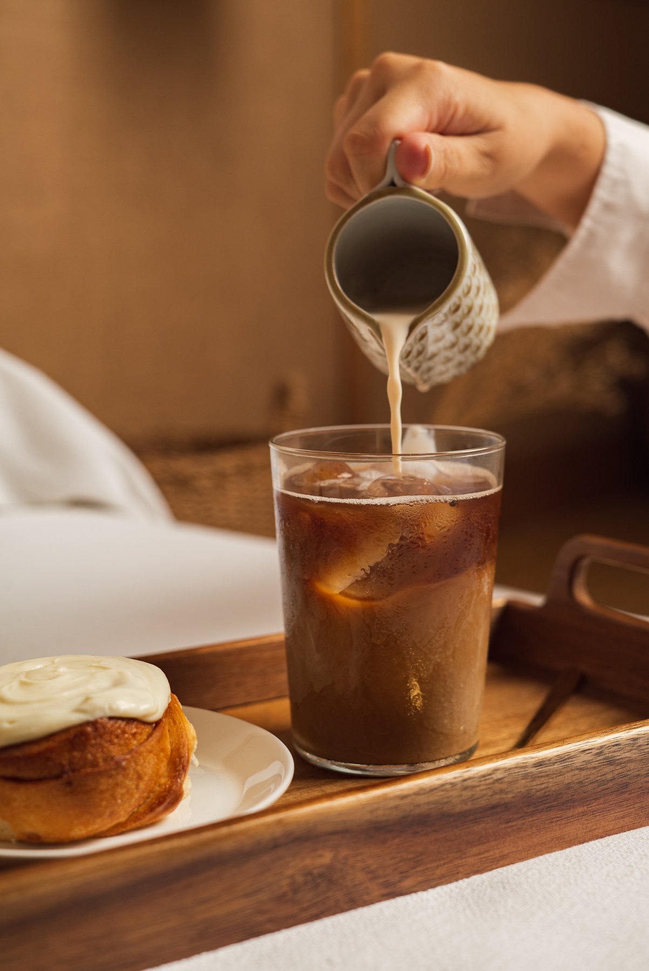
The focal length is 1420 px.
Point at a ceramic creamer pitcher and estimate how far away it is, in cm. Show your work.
Pixel: (412, 280)
Endpoints: (369, 192), (460, 373)
Size in the image = √((460 - 369)² + (373 - 192)²) = 203 px
True size ≈ 7.9 cm
Depth = focal length × true size / size in the image = 1420 × 7.9 / 203 = 55.3 cm
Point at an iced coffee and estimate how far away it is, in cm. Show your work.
Pixel: (386, 592)
Endpoints: (383, 773), (389, 429)
Size in the image = √((389 - 383)² + (773 - 429)²) = 344 px
True size ≈ 12.0 cm
Depth = focal length × true size / size in the image = 1420 × 12.0 / 344 = 49.5 cm
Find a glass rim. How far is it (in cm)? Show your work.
Pixel: (383, 455)
Endpoints: (270, 444), (505, 442)
Size in the image = √((505 - 270)² + (444 - 442)²) = 235 px
True size ≈ 8.4 cm
Depth = focal length × true size / size in the image = 1420 × 8.4 / 235 = 50.8 cm
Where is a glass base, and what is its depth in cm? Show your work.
Pixel: (383, 768)
Endpoints: (299, 754), (470, 756)
Size in the image = √((470 - 299)² + (756 - 754)²) = 171 px
True size ≈ 6.1 cm
Depth = focal length × true size / size in the image = 1420 × 6.1 / 171 = 50.7 cm
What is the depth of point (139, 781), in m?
0.438
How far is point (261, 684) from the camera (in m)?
0.588
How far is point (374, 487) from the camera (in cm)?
48.4
